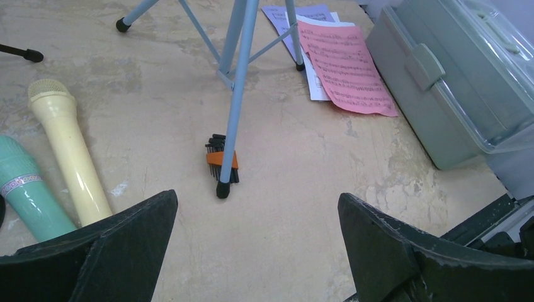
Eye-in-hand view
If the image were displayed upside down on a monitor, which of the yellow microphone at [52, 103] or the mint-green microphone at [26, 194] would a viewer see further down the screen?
the yellow microphone
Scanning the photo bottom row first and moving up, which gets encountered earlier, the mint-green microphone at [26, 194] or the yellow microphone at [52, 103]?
the mint-green microphone
